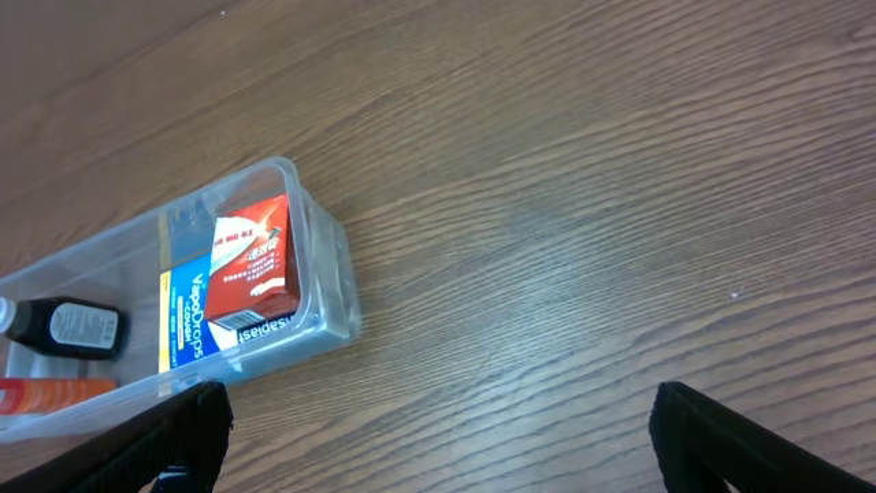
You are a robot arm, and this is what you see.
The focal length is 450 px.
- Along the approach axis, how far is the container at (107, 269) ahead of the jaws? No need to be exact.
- 269 mm
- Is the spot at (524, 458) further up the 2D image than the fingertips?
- No
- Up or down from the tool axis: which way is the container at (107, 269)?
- Down
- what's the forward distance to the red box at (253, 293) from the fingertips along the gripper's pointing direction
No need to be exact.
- 195 mm
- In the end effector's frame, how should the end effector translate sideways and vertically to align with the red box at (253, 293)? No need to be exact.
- Left 127 mm, down 89 mm
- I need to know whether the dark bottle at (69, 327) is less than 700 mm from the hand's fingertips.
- Yes
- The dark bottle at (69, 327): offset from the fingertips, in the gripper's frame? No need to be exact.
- Left 324 mm, down 157 mm, forward 248 mm
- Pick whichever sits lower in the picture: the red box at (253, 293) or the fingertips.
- The fingertips
